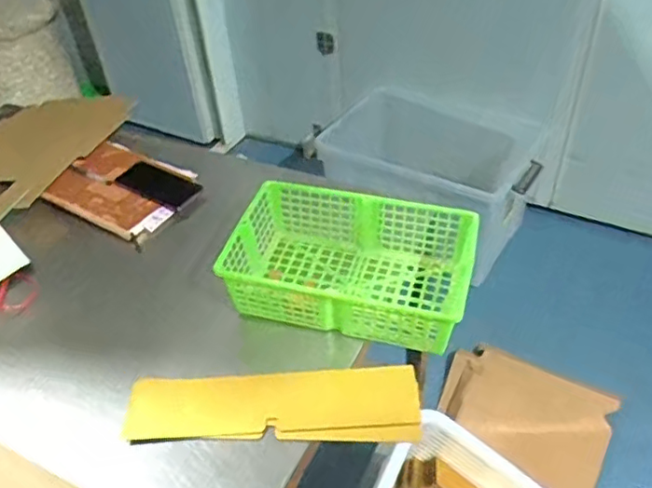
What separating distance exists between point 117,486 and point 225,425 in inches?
5.42

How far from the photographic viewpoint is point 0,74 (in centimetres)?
218.6

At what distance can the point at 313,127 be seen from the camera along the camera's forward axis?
2157 mm

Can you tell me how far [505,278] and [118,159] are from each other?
1.290 meters

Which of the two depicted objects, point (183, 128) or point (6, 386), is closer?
point (6, 386)

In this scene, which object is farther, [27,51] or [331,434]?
[27,51]

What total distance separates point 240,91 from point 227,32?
217mm

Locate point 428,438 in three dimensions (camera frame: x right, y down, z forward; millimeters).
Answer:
(190, 360, 1106)

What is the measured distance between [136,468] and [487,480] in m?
0.689

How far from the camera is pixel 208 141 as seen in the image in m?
2.355

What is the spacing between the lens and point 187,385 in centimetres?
77.0

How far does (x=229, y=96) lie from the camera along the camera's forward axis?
2.169 meters

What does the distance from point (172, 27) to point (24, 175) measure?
1.155 m

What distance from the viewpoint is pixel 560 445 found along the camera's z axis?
1.426 m

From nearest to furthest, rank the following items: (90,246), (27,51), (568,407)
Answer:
(90,246), (568,407), (27,51)

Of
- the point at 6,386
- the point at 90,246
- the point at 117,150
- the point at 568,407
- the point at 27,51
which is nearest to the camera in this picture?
the point at 6,386

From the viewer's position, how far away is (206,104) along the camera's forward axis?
7.311 ft

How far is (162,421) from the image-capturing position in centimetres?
74.1

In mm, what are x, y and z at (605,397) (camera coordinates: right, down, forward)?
(666, 365, 1425)

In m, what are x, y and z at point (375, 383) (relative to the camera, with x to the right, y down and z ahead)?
(0.063, 0.177, 0.761)

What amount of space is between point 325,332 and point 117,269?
37.5 cm

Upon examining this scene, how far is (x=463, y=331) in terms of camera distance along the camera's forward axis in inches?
80.51

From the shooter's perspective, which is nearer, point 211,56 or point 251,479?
point 251,479
